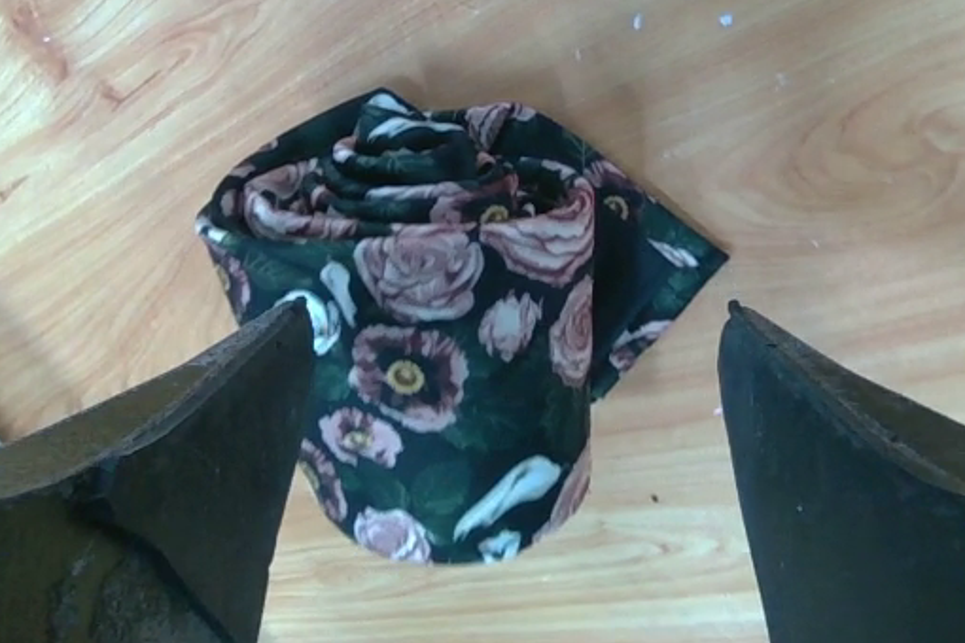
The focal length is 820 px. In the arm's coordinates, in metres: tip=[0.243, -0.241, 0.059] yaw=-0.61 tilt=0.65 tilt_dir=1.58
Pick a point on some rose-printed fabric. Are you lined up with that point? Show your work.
Rose-printed fabric: at (494, 271)
Where the gripper would land, going straight down: (515, 322)
Gap right in the image ≈ -0.005 m
Gap up in the image ≈ 0.010 m
Image right, in the arm's axes = (cos(yaw), sin(yaw)) = (cos(-0.61), sin(-0.61)) = (0.820, -0.573)
Image up, in the arm's axes = (-sin(yaw), cos(yaw)) = (0.573, 0.820)
Move = gap right · image right + gap up · image up = -0.005 · (0.820, -0.573) + 0.010 · (0.573, 0.820) = (0.002, 0.011) m
Target = tip + move = (0.243, -0.241) + (0.002, 0.011) = (0.245, -0.230) m
Distance to move = √(0.002² + 0.011²) = 0.011 m
Lined up (within 0.02 m)? 0.011 < 0.02, so yes
